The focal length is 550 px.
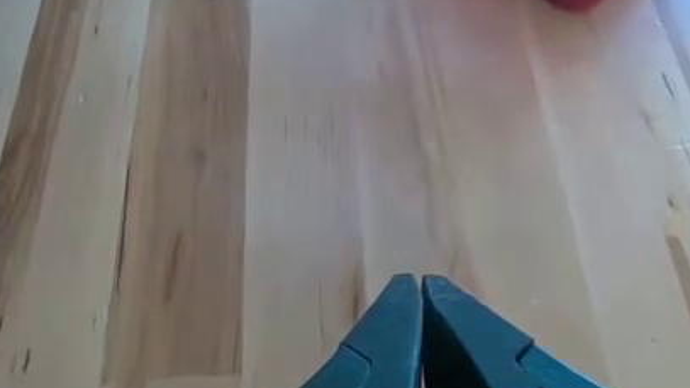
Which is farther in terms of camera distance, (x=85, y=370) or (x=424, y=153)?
(x=424, y=153)

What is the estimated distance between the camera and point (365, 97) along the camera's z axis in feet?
0.796

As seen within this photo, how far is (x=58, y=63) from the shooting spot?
0.749 feet

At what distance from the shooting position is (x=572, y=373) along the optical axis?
0.215ft

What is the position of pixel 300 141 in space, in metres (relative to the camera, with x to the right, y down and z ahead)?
(-0.018, -0.021, 0.228)

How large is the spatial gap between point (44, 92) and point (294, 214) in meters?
0.109

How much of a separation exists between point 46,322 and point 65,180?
5.2 cm

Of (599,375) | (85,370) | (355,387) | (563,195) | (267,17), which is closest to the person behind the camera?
(355,387)

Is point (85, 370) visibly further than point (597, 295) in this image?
No

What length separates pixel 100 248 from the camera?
0.195 metres

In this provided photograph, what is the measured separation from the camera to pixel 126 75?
230 mm

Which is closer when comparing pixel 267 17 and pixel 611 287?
pixel 611 287

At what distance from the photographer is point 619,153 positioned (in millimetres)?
249

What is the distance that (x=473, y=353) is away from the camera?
7.1 centimetres

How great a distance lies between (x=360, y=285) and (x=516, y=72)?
135 mm

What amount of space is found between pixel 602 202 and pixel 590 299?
1.83 inches

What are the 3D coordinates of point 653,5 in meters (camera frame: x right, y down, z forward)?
(0.174, -0.106, 0.302)

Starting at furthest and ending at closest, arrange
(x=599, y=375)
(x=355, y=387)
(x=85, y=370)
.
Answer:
1. (x=599, y=375)
2. (x=85, y=370)
3. (x=355, y=387)

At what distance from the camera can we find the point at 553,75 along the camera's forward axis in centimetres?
26.6

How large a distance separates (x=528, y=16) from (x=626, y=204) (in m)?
0.111

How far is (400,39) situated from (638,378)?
177 mm

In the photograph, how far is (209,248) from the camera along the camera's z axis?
0.660 ft

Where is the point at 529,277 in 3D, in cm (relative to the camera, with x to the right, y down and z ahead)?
(7.3, 3.3, 21.3)
